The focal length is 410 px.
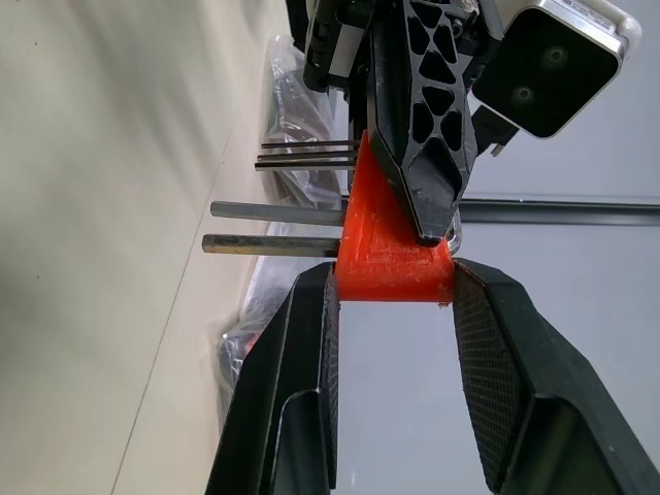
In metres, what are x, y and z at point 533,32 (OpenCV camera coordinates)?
(0.072, -0.074, 0.139)

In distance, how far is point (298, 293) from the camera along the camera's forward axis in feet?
0.263

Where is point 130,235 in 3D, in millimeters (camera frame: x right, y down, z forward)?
(-120, -7, 251)

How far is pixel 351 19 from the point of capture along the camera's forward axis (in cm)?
11.9

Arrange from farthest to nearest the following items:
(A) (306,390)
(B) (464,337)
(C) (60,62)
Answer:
(C) (60,62) > (B) (464,337) > (A) (306,390)

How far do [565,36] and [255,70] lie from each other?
409 millimetres

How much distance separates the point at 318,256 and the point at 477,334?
44mm

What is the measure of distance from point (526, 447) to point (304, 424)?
1.35 inches

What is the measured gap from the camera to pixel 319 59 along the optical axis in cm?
13.4

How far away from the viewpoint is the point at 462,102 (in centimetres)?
10.3

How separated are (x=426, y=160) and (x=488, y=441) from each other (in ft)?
0.207

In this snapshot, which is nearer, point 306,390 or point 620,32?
point 306,390

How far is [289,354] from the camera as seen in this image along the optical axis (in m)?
0.067

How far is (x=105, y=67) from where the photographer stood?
216 mm

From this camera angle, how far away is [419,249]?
3.78 inches

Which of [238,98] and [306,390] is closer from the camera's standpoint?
[306,390]

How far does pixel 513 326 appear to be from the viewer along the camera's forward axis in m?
0.068

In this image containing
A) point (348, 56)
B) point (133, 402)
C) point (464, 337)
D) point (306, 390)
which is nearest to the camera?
point (306, 390)

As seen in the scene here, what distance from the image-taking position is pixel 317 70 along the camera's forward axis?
0.138 m

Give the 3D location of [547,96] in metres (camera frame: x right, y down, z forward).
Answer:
(0.082, -0.056, 0.150)

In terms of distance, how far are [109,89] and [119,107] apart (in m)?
0.011

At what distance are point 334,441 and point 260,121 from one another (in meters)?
0.497

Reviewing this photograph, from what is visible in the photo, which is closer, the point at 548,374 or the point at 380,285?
the point at 548,374
